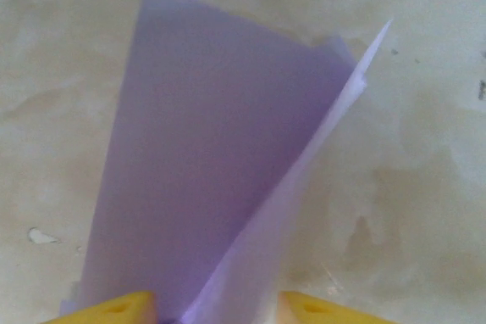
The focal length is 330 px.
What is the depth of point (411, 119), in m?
0.115
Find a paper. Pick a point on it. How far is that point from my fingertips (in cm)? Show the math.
Where the fingertips would meet: at (217, 307), depth ≈ 9.3 cm
Paper: at (223, 118), depth ≈ 11.4 cm
Forward = object depth - fingertip depth = 11.4 - 9.3 = 2.1 cm
Right of the fingertips ≈ 0.2 cm
Down from the fingertips ≈ -5.7 cm
Distance = √(forward² + right² + down²) = √(2.1² + 0.2² + (-5.7)²) = 6.1 cm
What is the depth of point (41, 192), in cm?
11.8
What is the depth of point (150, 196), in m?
0.116
